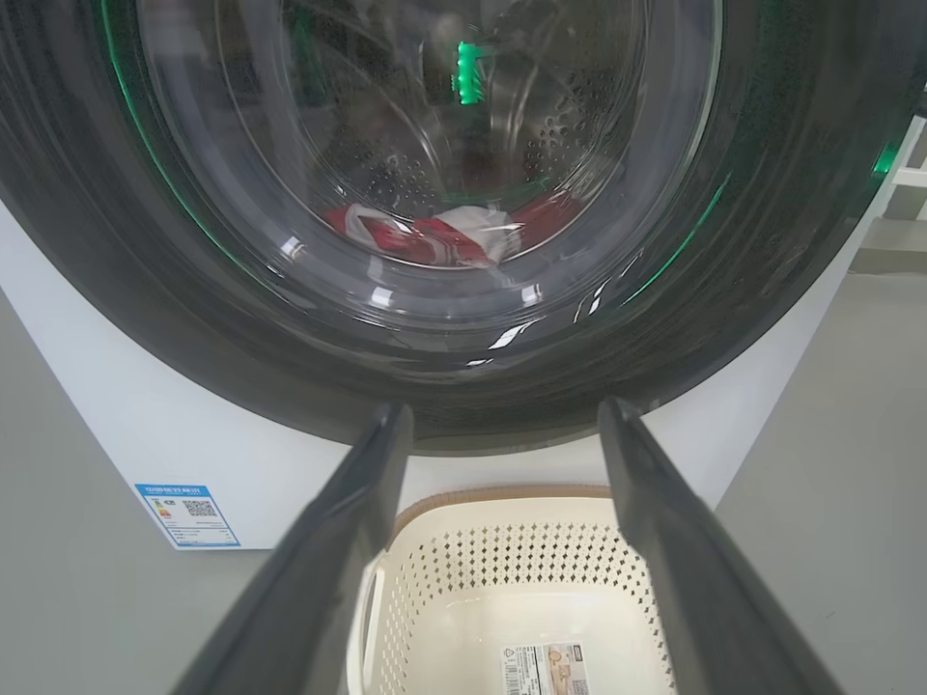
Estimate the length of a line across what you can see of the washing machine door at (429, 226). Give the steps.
Physical size ≈ 47.2 cm
Opposite edges: (23, 226), (854, 226)
Size in pixels = 854 − 23 = 831 px
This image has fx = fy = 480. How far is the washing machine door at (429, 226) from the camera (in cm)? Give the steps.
Depth = focal length × physical size / size in pixels = 480 × 47.2 / 831 = 27.3 cm
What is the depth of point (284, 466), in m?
0.443
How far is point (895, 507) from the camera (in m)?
0.634
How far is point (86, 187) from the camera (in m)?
0.255
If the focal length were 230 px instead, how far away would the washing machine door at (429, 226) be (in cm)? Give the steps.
Depth = focal length × physical size / size in pixels = 230 × 47.2 / 831 = 13.1 cm
